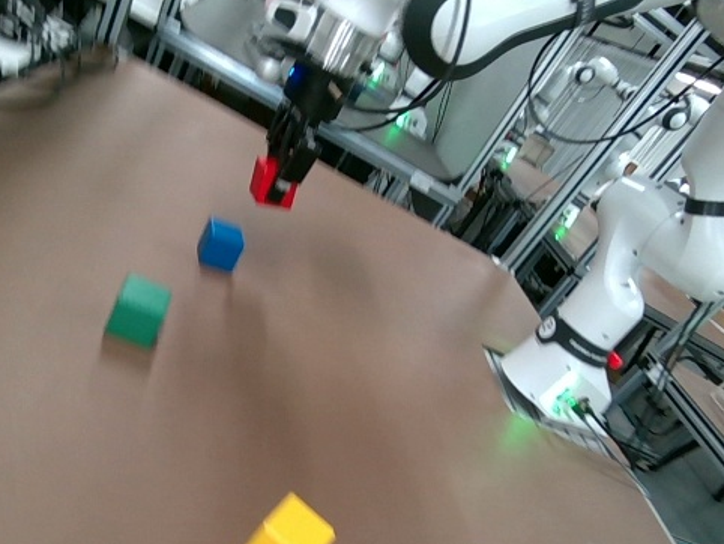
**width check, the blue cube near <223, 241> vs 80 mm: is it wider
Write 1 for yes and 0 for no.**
0

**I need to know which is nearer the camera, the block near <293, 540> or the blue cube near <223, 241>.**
The block.

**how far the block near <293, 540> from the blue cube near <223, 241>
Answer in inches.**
Roughly 18.3 in in a straight line.

